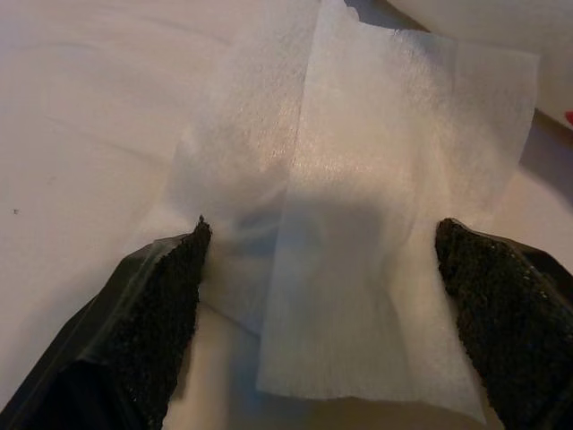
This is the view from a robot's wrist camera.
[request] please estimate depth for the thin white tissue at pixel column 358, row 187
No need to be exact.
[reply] Approximately 95 mm.
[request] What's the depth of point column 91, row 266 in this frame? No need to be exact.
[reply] Approximately 100 mm.
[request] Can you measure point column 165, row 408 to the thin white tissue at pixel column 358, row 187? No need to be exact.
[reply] Approximately 67 mm.
